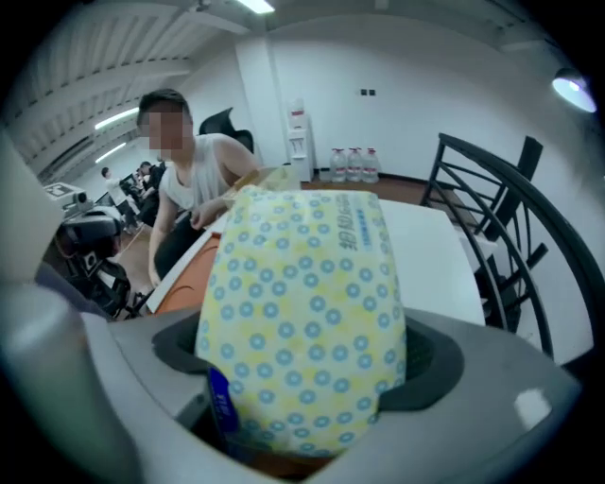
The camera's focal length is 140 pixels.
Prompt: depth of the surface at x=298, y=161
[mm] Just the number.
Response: 1987

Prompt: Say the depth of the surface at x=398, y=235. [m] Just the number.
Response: 0.34

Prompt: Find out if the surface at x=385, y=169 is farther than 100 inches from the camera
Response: no

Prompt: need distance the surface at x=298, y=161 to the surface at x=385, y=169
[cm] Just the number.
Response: 134

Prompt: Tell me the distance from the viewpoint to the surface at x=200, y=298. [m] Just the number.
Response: 0.20

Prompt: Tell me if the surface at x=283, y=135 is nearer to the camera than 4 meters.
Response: yes

